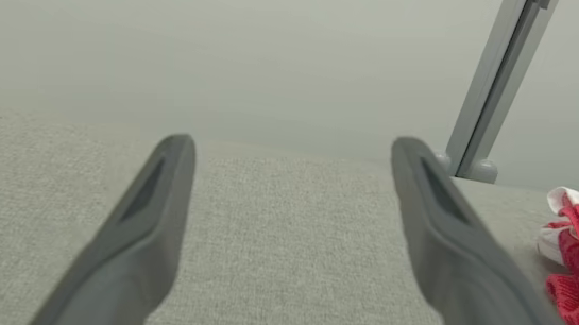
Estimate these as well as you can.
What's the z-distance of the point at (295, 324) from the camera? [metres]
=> 0.275 m
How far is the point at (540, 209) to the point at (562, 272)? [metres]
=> 0.098 m
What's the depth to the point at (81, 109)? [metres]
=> 0.746 m
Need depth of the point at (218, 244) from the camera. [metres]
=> 0.319 m
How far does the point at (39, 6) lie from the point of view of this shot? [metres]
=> 0.673 m
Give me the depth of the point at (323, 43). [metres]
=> 0.680 m
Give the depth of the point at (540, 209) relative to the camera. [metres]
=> 0.435 m
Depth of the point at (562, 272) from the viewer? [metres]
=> 0.348 m
